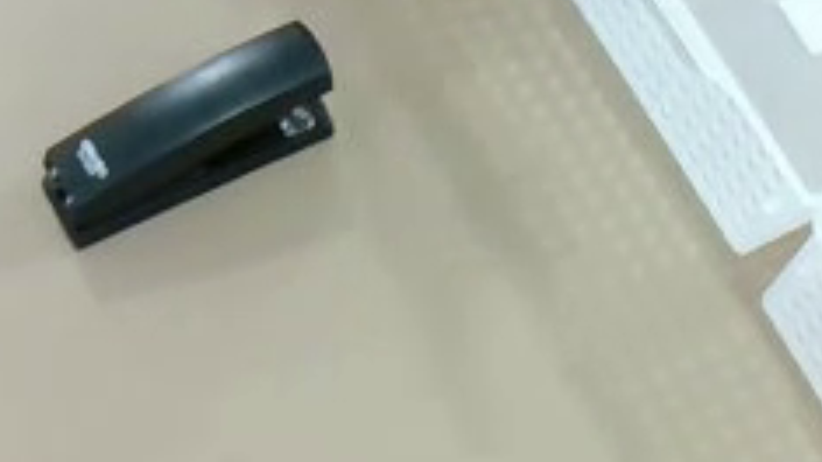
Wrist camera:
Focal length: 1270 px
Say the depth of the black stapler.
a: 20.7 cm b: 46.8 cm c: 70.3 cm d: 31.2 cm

b: 46.8 cm

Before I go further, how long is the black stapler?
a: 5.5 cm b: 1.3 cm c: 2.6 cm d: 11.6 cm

d: 11.6 cm

